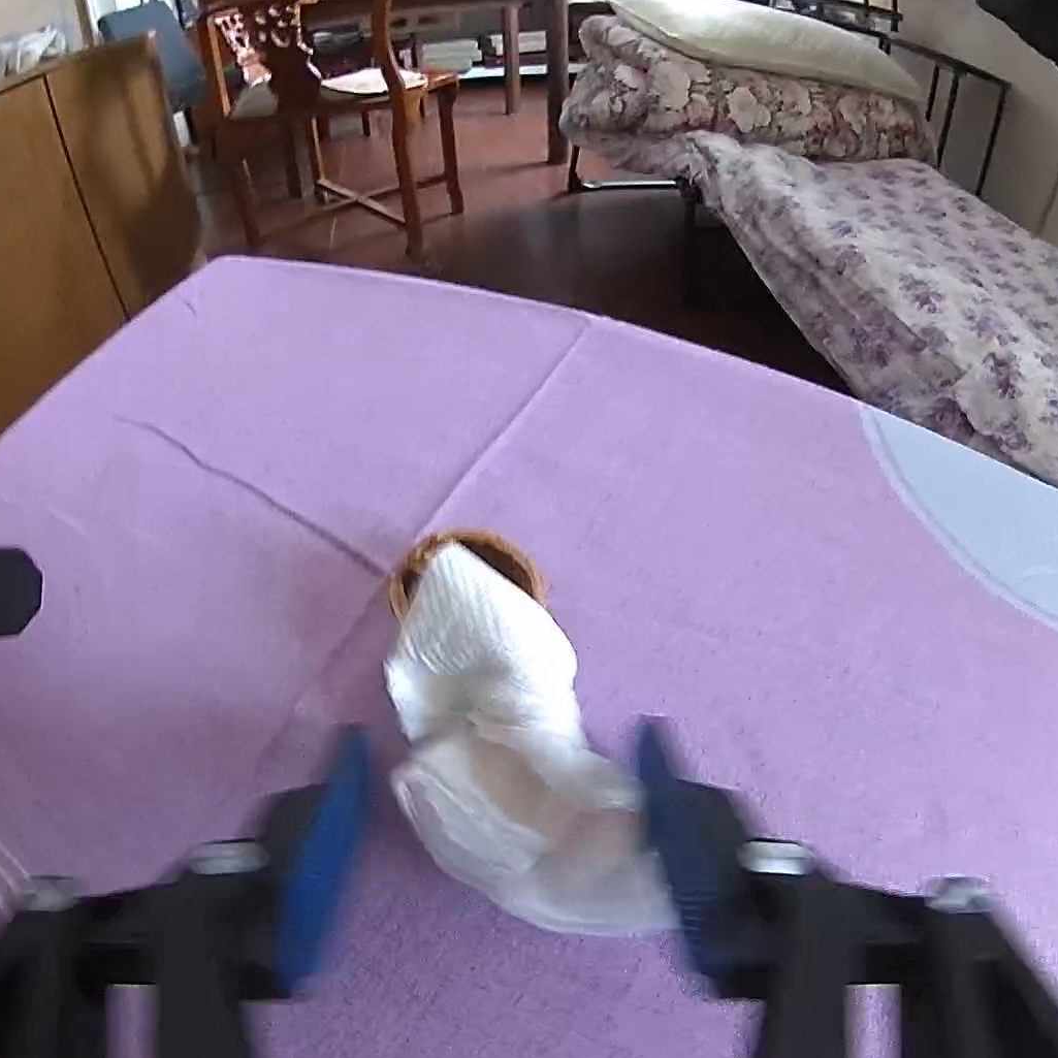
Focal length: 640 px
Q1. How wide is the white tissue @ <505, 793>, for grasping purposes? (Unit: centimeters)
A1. roughly 3.6 cm

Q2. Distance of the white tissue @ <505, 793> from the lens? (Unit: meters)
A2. Roughly 0.108 m.

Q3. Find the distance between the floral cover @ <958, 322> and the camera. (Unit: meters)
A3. 0.525 m or so.

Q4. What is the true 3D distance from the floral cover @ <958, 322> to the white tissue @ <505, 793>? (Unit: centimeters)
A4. Around 72.1 cm.

